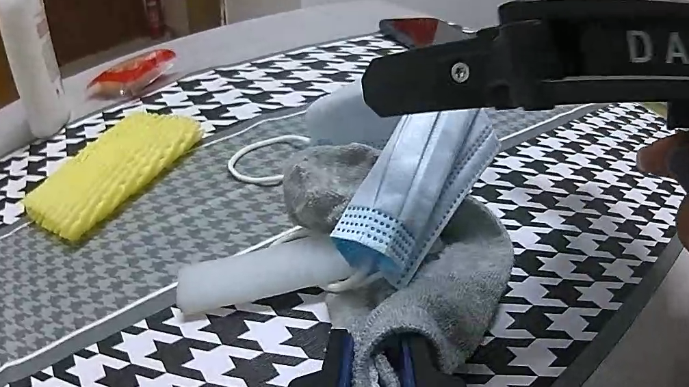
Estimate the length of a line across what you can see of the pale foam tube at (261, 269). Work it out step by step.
Real size ≈ 1.9 cm
Edge pixels: (257, 250), (267, 296)
Size in pixels = sqrt((267 - 257)^2 + (296 - 250)^2) = 47 px
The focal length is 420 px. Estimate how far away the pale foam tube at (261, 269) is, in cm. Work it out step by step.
Distance from the camera = focal length * real size / size in pixels = 420 * 1.9 / 47 = 17.0 cm
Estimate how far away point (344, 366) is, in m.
0.096
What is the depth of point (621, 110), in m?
0.325
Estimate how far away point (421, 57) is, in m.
0.103
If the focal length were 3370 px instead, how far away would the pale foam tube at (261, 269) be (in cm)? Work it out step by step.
Distance from the camera = focal length * real size / size in pixels = 3370 * 1.9 / 47 = 136.2 cm
